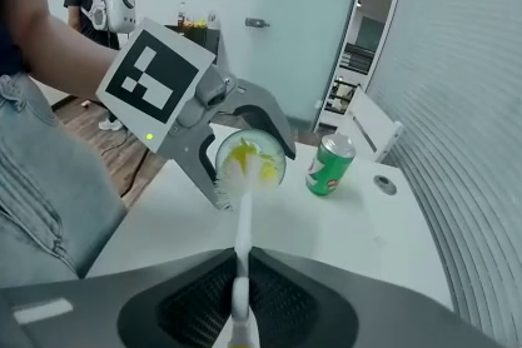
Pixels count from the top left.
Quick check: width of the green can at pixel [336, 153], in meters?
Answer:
Best guess: 0.058m.
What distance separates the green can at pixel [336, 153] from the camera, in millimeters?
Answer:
Roughly 297mm from the viewpoint.
